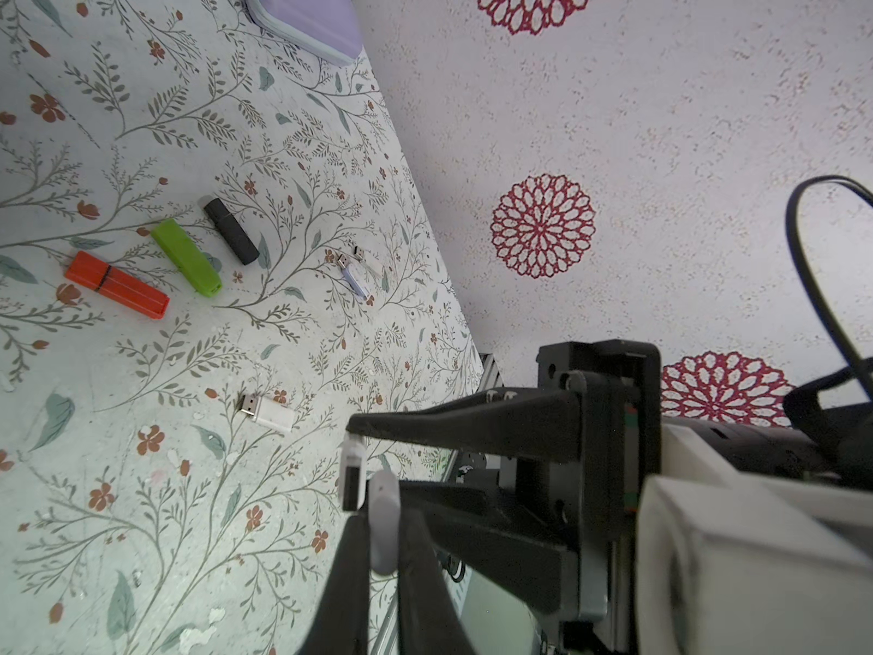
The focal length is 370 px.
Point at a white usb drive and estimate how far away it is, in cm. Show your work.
Location: (271, 415)
Opposite edges: (239, 399), (292, 423)
Apparent size = √((292 - 239)² + (423 - 399)²) = 58 px
Real size ≈ 4.7 cm
Distance = focal length · real size / apparent size = 370 · 4.7 / 58 = 30.0 cm
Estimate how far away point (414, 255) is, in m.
0.58
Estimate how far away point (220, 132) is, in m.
0.31
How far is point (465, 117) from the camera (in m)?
0.64
